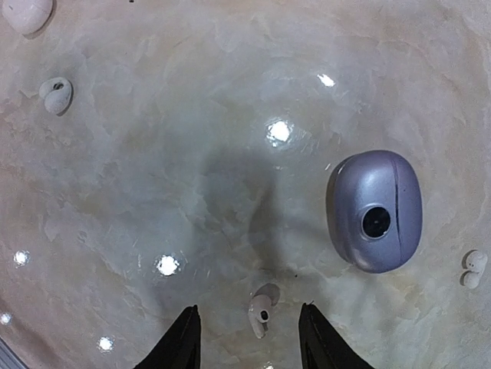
Forward gap along the gripper's axis between gripper tips and the white earbud at pixel (x=57, y=90)?
Answer:
84 millimetres
Which way is the white earbud at pixel (x=57, y=90) from the fingertips, left or right, and how far?
Answer:
left 124 millimetres
